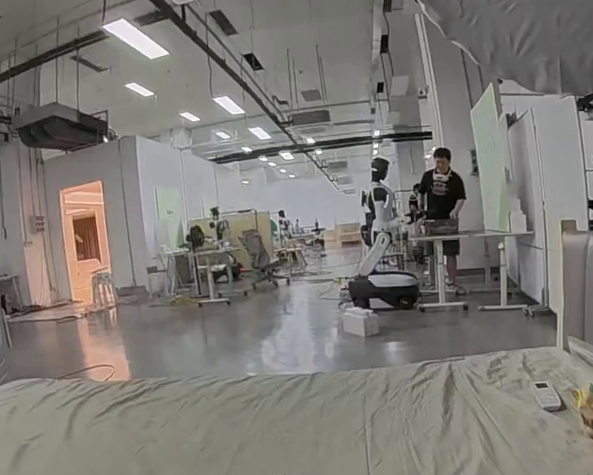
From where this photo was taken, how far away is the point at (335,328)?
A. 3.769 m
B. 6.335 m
A. 3.769 m
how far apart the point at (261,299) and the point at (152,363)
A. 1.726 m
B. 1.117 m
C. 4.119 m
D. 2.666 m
D. 2.666 m
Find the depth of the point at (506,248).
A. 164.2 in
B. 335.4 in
A. 164.2 in
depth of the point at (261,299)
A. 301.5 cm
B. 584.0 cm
B. 584.0 cm
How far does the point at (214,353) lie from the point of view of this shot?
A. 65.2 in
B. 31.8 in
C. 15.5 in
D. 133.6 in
D. 133.6 in
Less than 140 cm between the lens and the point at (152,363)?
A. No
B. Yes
A. No
